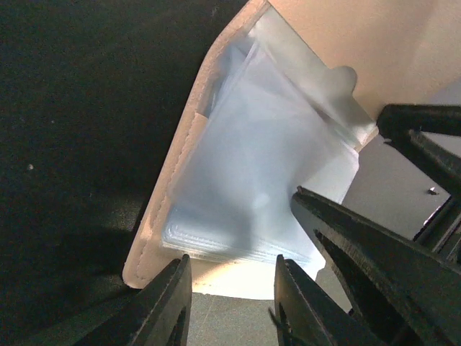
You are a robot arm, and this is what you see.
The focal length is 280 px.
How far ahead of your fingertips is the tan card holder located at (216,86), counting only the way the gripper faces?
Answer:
About 2.2 centimetres.
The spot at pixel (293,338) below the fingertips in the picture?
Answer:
Yes.
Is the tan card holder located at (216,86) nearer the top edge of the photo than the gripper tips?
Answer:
Yes.
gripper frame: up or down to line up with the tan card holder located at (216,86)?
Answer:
Up.
